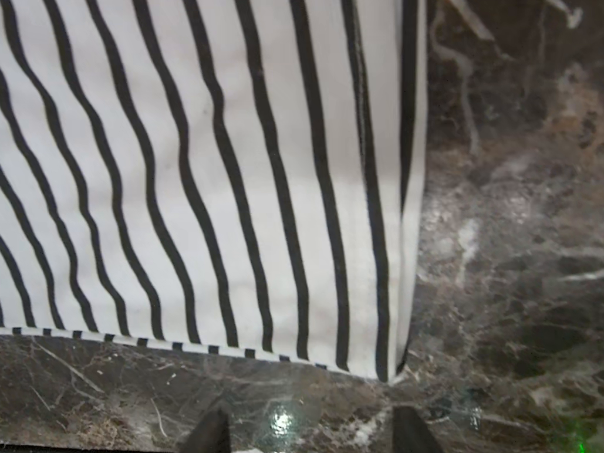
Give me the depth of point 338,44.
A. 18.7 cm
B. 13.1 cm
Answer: B.
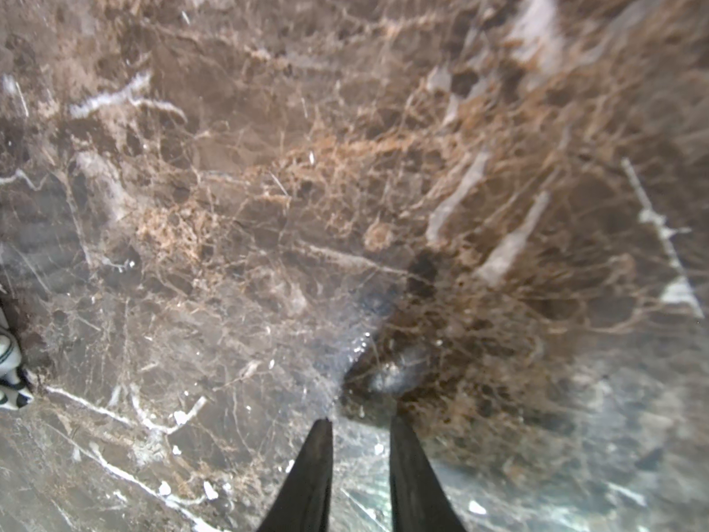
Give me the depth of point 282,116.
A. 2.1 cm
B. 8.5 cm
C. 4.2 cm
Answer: B.
